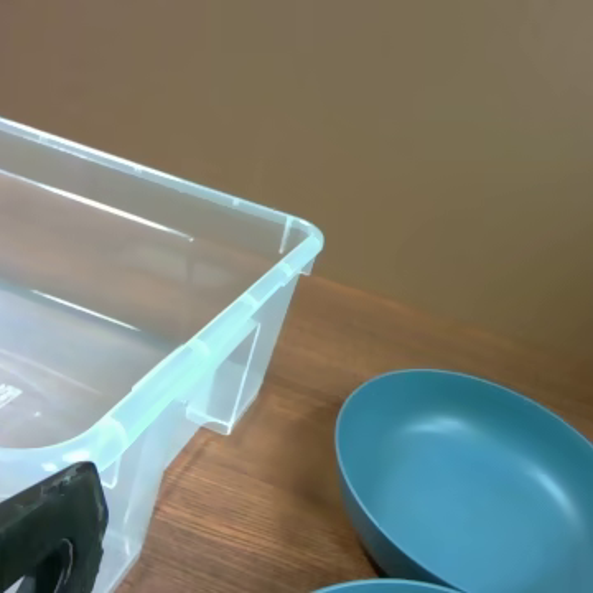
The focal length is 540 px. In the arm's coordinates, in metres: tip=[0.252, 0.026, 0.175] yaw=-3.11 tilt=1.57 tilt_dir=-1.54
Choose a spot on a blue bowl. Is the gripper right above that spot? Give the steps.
Blue bowl: pixel (480, 485)
Where the gripper would land: below the picture
Offset right in the picture ≈ 0.129 m
Offset up in the picture ≈ 0.218 m
Picture right, in the arm's axes = (cos(yaw), sin(yaw)) = (cos(-3.11), sin(-3.11)) = (-1.000, -0.032)
Picture up, in the arm's axes = (-sin(yaw), cos(yaw)) = (0.032, -1.000)
Move = offset right × picture right + offset up × picture up = 0.129 × (-1.000, -0.032) + 0.218 × (0.032, -1.000) = (-0.122, -0.222) m
New position = tip + move = (0.252, 0.026) + (-0.122, -0.222) = (0.130, -0.196) m
Distance to move = √((-0.122)² + (-0.222)²) = 0.253 m
Lined up (within 0.02 m)? 0.253 ≥ 0.02, so no
